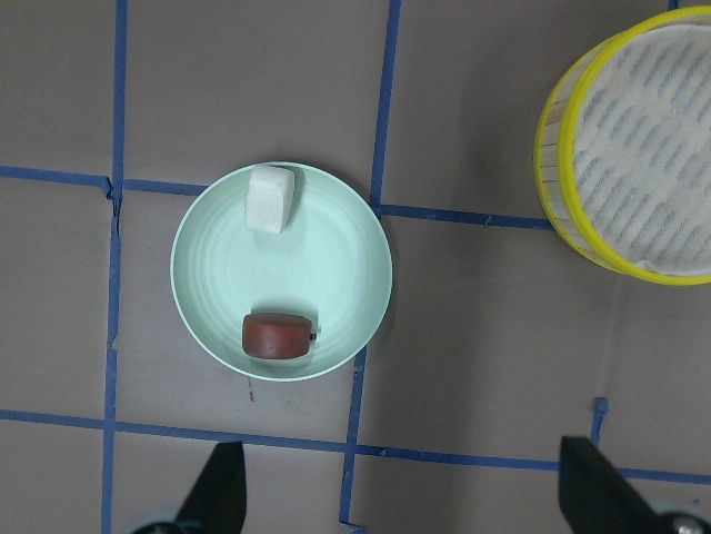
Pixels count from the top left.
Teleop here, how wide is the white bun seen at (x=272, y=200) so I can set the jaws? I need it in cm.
3.9
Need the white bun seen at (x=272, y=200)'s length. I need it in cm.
5.7
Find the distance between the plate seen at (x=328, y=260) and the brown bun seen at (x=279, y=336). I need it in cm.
8.4
